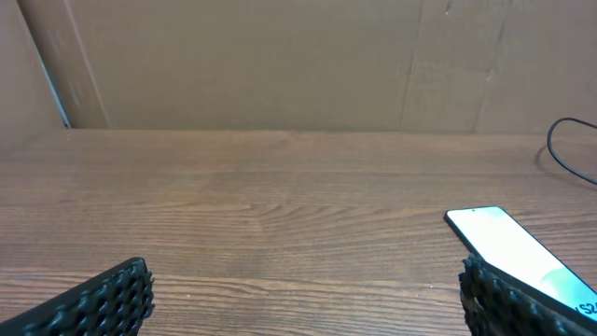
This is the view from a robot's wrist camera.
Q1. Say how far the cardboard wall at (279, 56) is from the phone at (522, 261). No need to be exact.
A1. 48 cm

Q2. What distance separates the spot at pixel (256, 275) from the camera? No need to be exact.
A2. 30 cm

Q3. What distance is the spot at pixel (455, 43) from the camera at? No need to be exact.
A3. 53 cm

